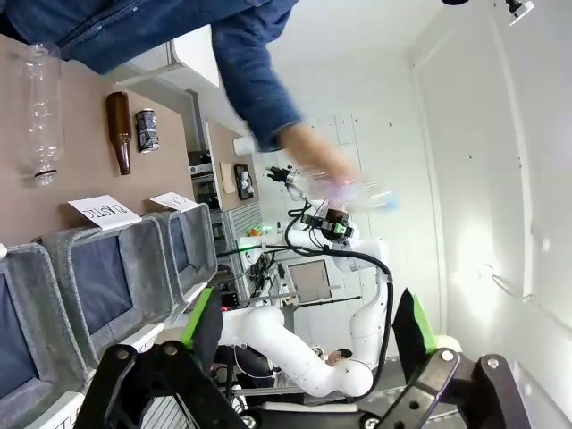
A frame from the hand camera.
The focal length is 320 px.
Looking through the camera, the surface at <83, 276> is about 51 cm away.
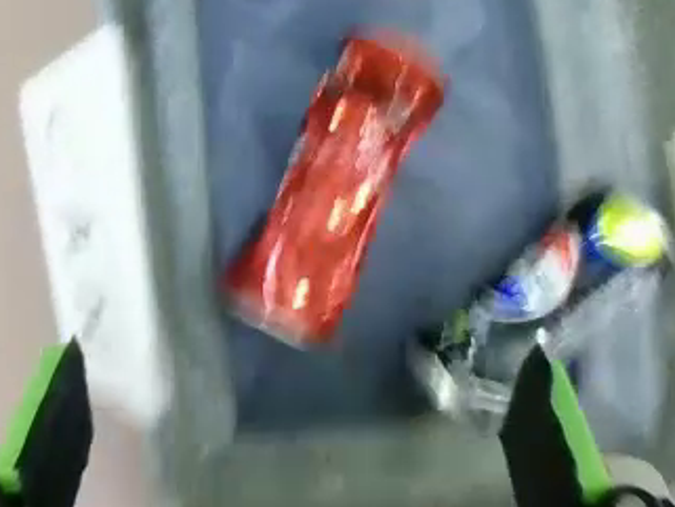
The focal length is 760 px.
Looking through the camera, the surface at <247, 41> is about 32 cm away.
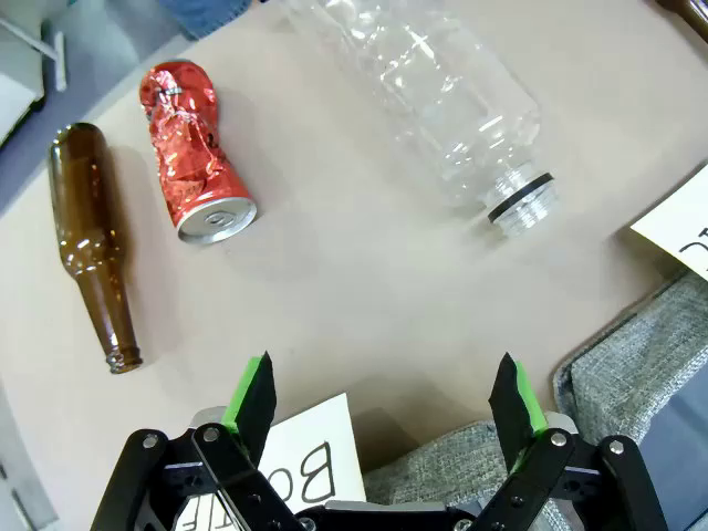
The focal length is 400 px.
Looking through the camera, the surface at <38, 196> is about 31 cm away.
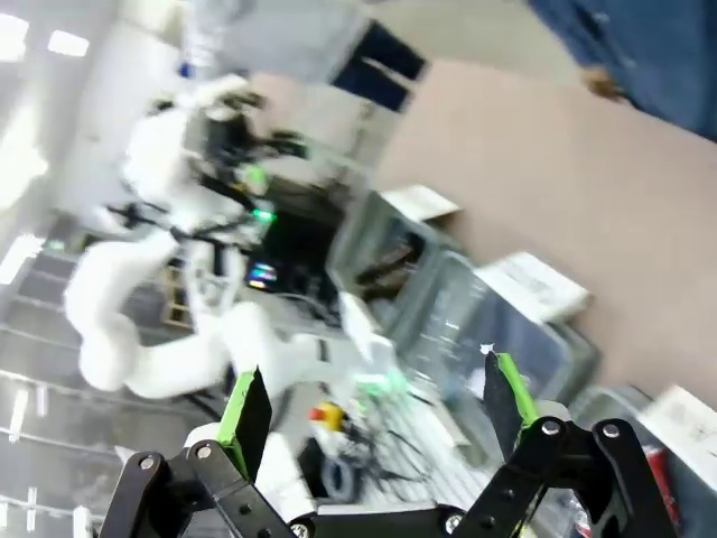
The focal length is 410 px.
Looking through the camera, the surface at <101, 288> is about 75 cm away.
